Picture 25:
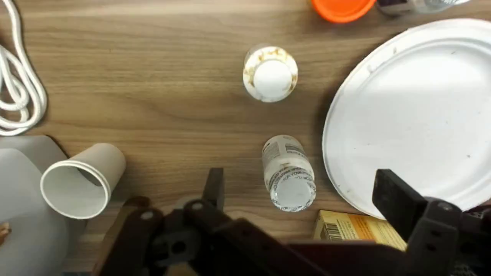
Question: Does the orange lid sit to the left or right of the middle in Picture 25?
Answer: Right.

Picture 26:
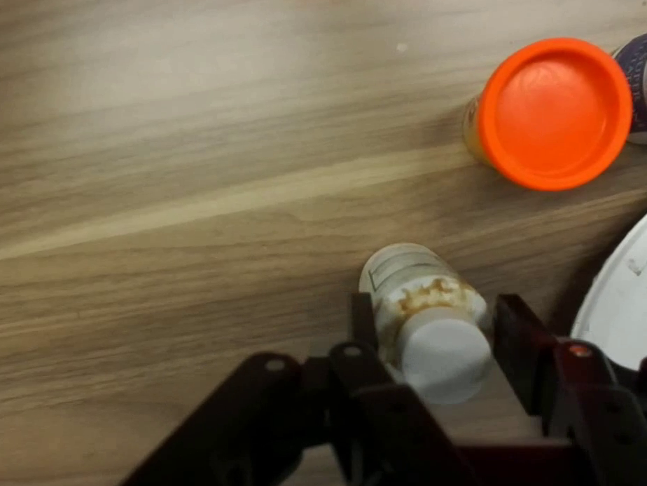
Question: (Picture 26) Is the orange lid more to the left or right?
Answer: Right.

